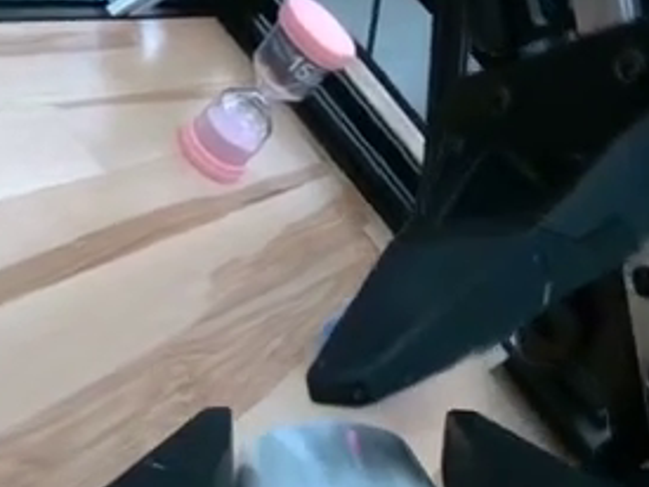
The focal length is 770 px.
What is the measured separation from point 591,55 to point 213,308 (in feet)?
0.849

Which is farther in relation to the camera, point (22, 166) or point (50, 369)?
point (22, 166)

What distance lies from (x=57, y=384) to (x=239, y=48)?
0.338m

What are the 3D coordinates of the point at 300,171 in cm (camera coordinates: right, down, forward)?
(-1.7, -4.6, 50.6)

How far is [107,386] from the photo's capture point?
29.1cm

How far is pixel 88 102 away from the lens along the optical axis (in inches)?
15.60

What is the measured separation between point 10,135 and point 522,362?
1.117 feet

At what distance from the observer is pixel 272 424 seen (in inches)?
13.46

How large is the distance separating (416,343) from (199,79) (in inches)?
16.51

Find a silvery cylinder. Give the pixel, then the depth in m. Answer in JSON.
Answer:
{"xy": [329, 483], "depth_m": 0.086}

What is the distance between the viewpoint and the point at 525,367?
1.661 ft

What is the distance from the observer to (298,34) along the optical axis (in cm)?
38.9

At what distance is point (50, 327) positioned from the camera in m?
0.291

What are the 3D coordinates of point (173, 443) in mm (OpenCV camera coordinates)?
(-18, 24, 91)

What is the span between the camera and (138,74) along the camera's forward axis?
445 millimetres

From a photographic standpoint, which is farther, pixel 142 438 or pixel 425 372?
pixel 142 438

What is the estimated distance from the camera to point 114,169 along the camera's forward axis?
0.378m

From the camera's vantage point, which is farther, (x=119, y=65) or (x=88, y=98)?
(x=119, y=65)
